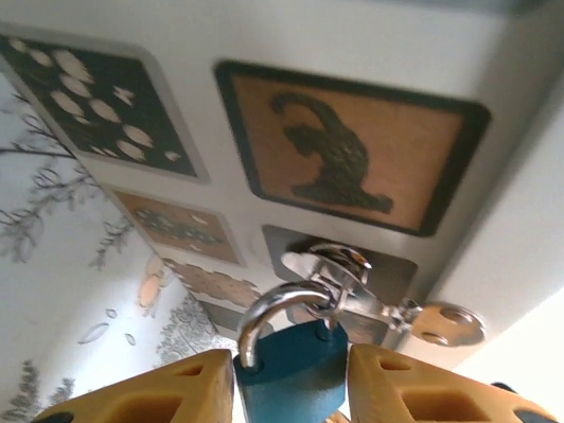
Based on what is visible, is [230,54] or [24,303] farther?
[24,303]

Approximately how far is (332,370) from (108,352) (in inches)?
2.29

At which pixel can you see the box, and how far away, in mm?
(266, 32), 42 mm

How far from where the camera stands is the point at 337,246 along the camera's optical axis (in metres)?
0.074

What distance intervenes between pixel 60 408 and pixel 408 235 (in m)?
0.062

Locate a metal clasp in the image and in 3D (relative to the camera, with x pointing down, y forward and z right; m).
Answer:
(334, 275), at (0.012, 0.080, 0.010)

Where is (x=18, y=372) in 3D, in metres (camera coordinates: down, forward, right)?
(0.031, 0.078, -0.050)

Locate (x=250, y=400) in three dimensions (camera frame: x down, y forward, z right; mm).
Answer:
(39, 87, -6)

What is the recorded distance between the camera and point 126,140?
6.6 centimetres

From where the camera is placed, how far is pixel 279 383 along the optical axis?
84 mm

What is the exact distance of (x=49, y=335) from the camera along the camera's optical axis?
0.084 meters

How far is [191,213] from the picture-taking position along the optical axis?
0.269 ft

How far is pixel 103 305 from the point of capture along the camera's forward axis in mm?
99

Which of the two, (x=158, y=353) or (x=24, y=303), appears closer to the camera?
(x=24, y=303)

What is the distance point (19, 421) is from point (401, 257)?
81mm

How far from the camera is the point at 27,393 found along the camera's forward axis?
0.082m

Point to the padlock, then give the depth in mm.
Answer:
(294, 375), 83 mm

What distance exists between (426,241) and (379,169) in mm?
15

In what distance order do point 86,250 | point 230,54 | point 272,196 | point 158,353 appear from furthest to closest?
point 158,353 > point 86,250 > point 272,196 > point 230,54

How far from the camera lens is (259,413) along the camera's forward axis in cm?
8.8
